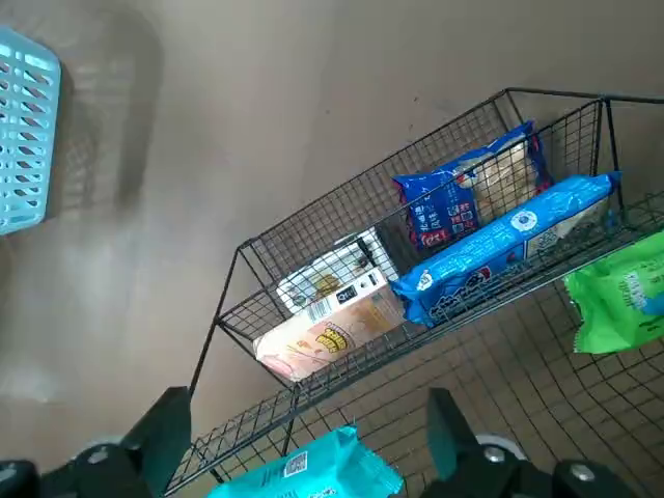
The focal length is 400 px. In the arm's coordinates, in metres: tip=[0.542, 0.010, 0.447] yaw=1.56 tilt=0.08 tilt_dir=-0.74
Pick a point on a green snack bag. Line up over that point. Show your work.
Green snack bag: at (616, 291)
Going straight down, the gripper lands at: (344, 235)
Error right in the picture ≈ 0.145 m
Error up in the picture ≈ 0.027 m (measured in the arm's xy plane; from this camera angle, the point appears below the landing spot)
Picture right, in the arm's axes = (cos(yaw), sin(yaw)) = (cos(1.56), sin(1.56)) = (0.011, 1.000)
Picture up, in the arm's axes = (-sin(yaw), cos(yaw)) = (-1.000, 0.011)
Move = error right × picture right + error up × picture up = 0.145 × (0.011, 1.000) + 0.027 × (-1.000, 0.011) = (-0.025, 0.145) m
Target = tip + move = (0.542, 0.010) + (-0.025, 0.145) = (0.517, 0.155) m
Length of the move = √((-0.025)² + 0.145²) = 0.147 m
Lined up before the move (within 0.02 m)? 0.147 ≥ 0.02, so no
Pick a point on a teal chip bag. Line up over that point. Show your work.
Teal chip bag: at (335, 466)
Going straight down, the gripper lands at: (344, 235)
Error right in the picture ≈ 0.005 m (measured in the arm's xy plane; from this camera angle, the point appears left of the landing spot)
Error up in the picture ≈ -0.083 m
Picture right, in the arm's axes = (cos(yaw), sin(yaw)) = (cos(1.56), sin(1.56)) = (0.011, 1.000)
Picture up, in the arm's axes = (-sin(yaw), cos(yaw)) = (-1.000, 0.011)
Move = error right × picture right + error up × picture up = 0.005 × (0.011, 1.000) + (-0.083) × (-1.000, 0.011) = (0.083, 0.004) m
Target = tip + move = (0.542, 0.010) + (0.083, 0.004) = (0.625, 0.014) m
Length of the move = √(0.083² + 0.004²) = 0.083 m
Lined up before the move (within 0.02 m)? 0.083 ≥ 0.02, so no
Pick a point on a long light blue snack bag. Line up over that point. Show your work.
Long light blue snack bag: at (439, 284)
Going straight down, the gripper lands at: (344, 235)
Error right in the picture ≈ 0.096 m
Error up in the picture ≈ -0.020 m
Picture right, in the arm's axes = (cos(yaw), sin(yaw)) = (cos(1.56), sin(1.56)) = (0.011, 1.000)
Picture up, in the arm's axes = (-sin(yaw), cos(yaw)) = (-1.000, 0.011)
Move = error right × picture right + error up × picture up = 0.096 × (0.011, 1.000) + (-0.020) × (-1.000, 0.011) = (0.021, 0.096) m
Target = tip + move = (0.542, 0.010) + (0.021, 0.096) = (0.563, 0.106) m
Length of the move = √(0.021² + 0.096²) = 0.098 m
Lined up before the move (within 0.02 m)? 0.098 ≥ 0.02, so no
